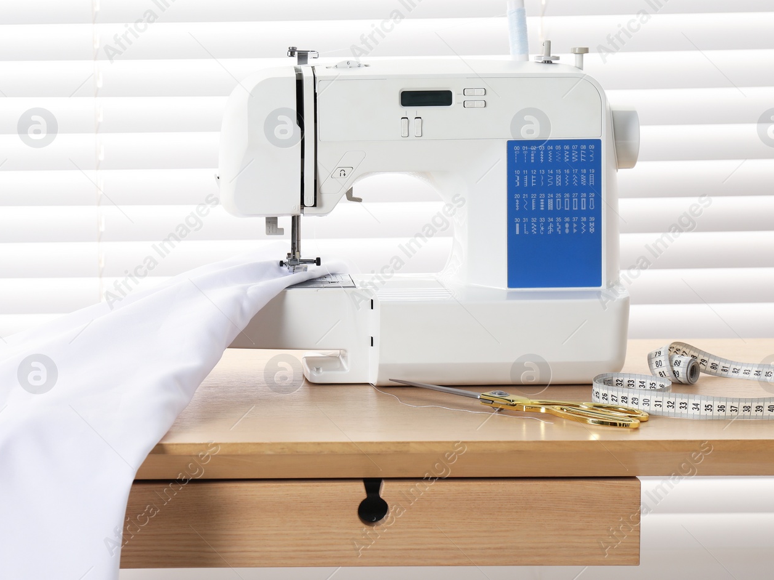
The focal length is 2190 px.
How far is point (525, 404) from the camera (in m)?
1.935
